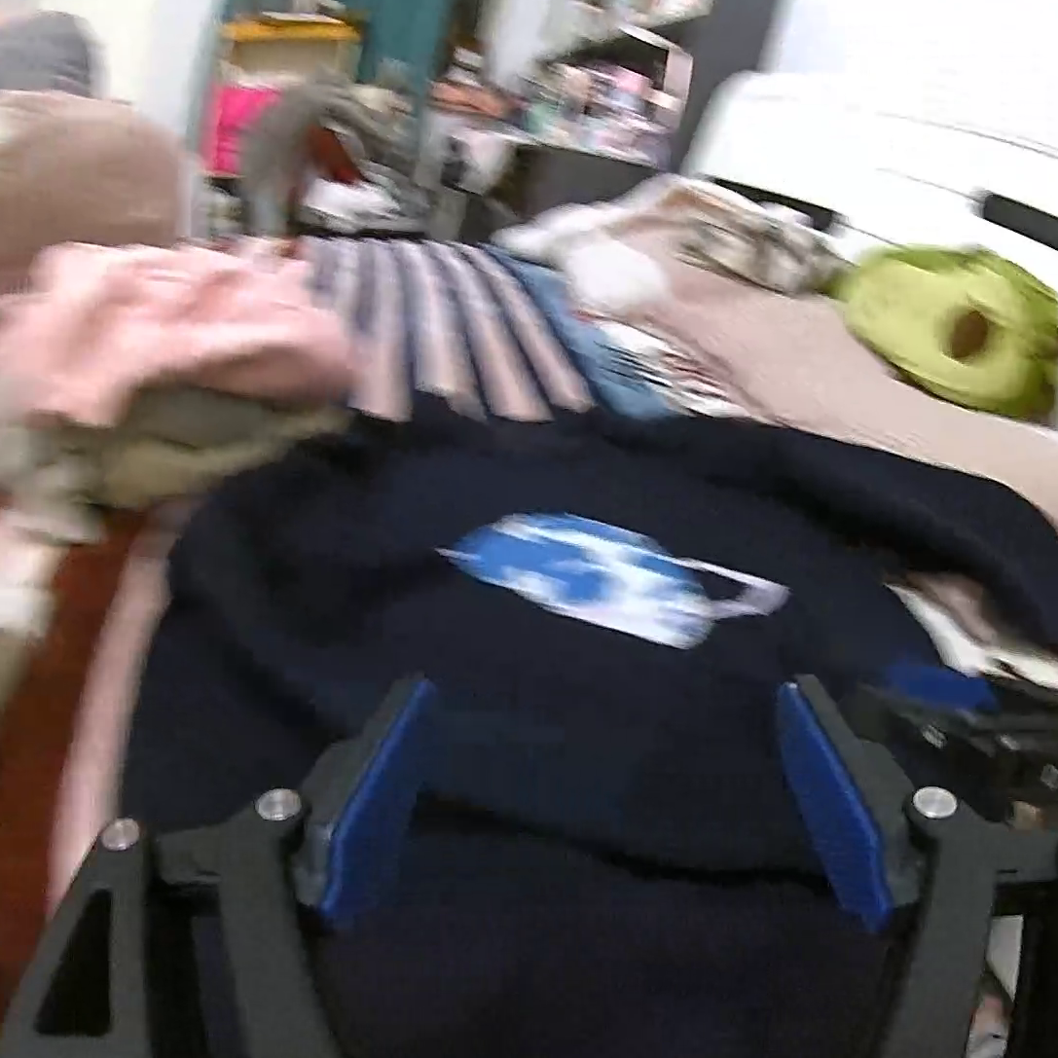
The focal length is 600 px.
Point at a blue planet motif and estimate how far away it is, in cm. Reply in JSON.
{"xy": [611, 575], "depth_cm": 37.4}
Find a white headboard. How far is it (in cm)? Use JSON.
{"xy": [1048, 193], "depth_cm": 63.4}
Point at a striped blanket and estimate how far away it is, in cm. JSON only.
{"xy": [466, 327], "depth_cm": 76.9}
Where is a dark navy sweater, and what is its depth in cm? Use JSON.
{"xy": [379, 572], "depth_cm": 31.3}
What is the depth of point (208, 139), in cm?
174.8
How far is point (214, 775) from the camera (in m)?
0.191
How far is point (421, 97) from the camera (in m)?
2.132
